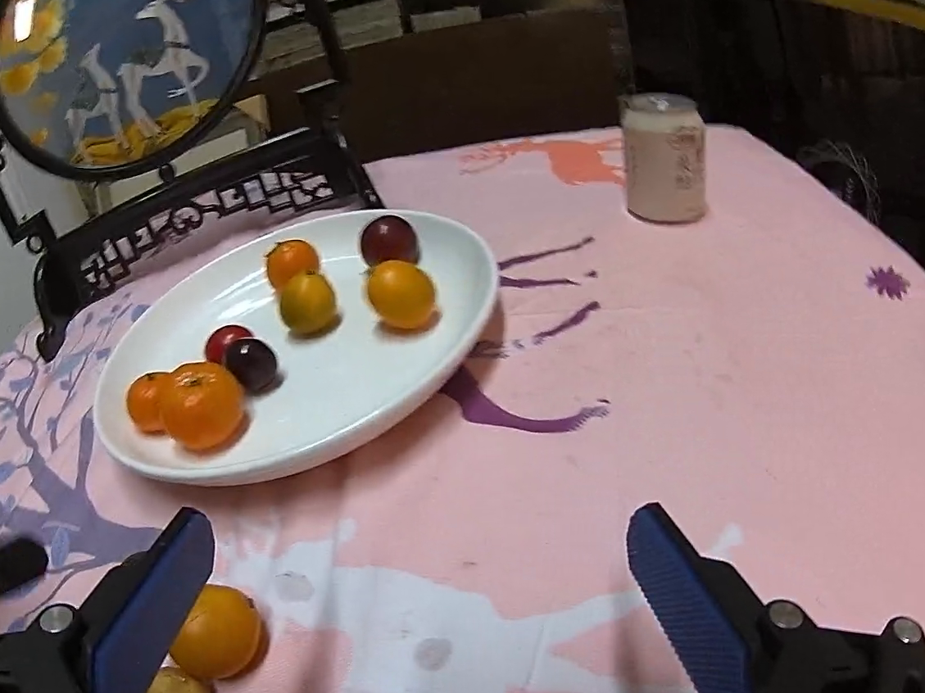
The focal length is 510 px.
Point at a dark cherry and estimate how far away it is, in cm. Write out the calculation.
Location: (251, 360)
Opposite edges: (234, 342), (272, 385)
Size in the image = sqrt((272 - 234)^2 + (385 - 342)^2) = 57 px
True size: about 3.2 cm
Depth = focal length * true size / size in the image = 510 * 3.2 / 57 = 28.6 cm
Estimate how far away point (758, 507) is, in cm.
15.7
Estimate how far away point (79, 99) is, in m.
0.359
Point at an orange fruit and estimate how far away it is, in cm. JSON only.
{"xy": [219, 636], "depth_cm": 14.6}
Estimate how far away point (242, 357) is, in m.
0.262
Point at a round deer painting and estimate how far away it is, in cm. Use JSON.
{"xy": [128, 23], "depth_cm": 33.7}
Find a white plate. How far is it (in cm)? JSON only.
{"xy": [351, 382], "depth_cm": 26.8}
